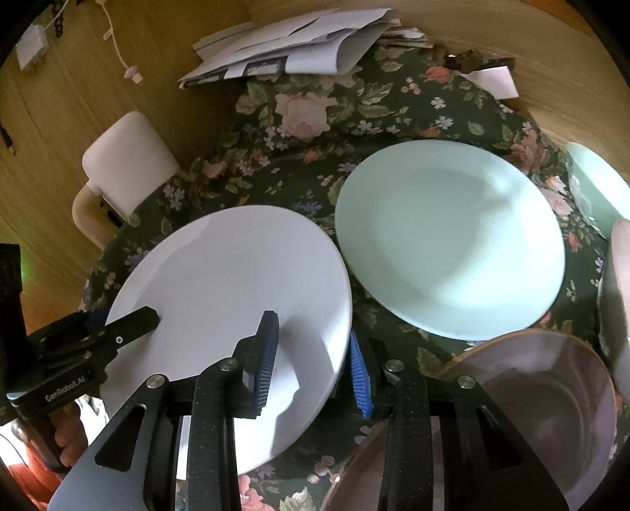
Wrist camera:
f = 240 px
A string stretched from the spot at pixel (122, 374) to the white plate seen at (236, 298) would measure 10.8 cm.
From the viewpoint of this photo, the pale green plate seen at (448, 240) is 15.0 cm away.
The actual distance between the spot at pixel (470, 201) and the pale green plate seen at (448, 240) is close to 4.9 cm.
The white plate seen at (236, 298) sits 14.8 cm from the camera.
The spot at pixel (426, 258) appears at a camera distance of 14.8 cm.
